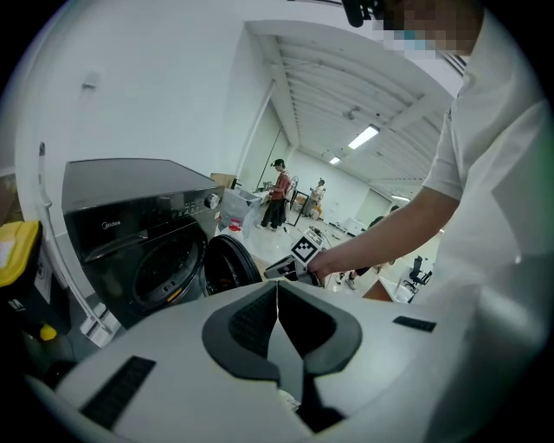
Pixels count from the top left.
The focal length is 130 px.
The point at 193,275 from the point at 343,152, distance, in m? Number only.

4.86

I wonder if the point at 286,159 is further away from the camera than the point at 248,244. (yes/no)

yes

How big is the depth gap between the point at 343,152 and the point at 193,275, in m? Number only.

3.14

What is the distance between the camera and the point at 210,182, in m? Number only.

0.55

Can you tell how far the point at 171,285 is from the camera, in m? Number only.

0.52

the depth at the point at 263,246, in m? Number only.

2.36

